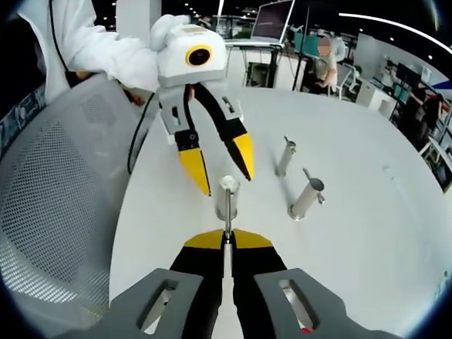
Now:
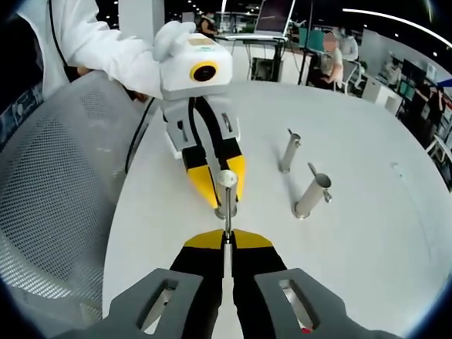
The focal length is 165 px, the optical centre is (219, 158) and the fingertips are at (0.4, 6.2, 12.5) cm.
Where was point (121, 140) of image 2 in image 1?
[122, 145]
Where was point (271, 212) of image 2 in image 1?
[269, 214]
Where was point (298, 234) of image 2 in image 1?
[294, 235]
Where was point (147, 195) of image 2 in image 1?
[151, 199]
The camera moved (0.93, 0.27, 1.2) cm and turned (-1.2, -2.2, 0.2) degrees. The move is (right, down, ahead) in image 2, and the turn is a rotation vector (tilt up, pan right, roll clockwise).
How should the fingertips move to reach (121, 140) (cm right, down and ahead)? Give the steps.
In image 1: (122, 145)
Lens distortion: too large to triangulate
Estimated depth ≈ 26.6 cm
Right of the camera ≈ -18.1 cm
Down from the camera ≈ -3.2 cm
Offset = (right, down, depth) - fingertips = (-18.1, -3.2, 26.6) - (0.4, 6.2, 12.5) = (-18.5, -9.4, 14.1) cm
Between the fingers? no
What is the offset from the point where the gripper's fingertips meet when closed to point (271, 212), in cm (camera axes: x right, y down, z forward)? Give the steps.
In image 1: (269, 214)
Lens distortion: small
Corrected for the turn = (269, 214) rotated by (1.2, 2.2, -0.2) degrees = (276, 211)
Parallax in x = 276 - 271 = 5 px, too small to triangulate
Estimated depth ≈ 18.5 cm
Right of the camera ≈ 6.3 cm
Down from the camera ≈ 6.6 cm
Offset = (right, down, depth) - fingertips = (6.3, 6.6, 18.5) - (0.4, 6.2, 12.5) = (5.9, 0.4, 6.0) cm
Between the fingers? no
